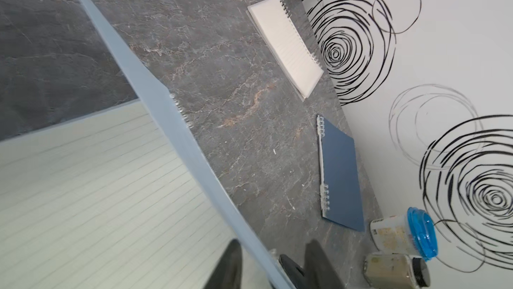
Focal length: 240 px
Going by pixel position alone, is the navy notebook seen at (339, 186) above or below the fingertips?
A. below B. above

B.

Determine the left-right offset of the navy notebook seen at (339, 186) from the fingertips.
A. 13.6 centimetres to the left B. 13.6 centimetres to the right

B.

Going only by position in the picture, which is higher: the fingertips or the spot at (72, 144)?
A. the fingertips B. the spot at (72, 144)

B.

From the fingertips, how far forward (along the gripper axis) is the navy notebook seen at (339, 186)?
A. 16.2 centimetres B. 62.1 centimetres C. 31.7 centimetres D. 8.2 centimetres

C.

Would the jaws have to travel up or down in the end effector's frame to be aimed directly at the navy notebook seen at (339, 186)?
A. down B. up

A.

